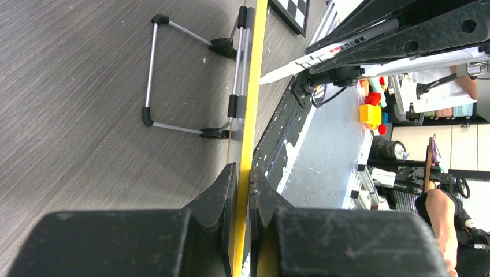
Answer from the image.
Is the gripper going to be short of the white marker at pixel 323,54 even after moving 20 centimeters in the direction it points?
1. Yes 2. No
2
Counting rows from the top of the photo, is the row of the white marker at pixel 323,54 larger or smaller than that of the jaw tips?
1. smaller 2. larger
1
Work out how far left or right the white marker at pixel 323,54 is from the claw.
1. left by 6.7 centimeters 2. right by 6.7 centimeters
2
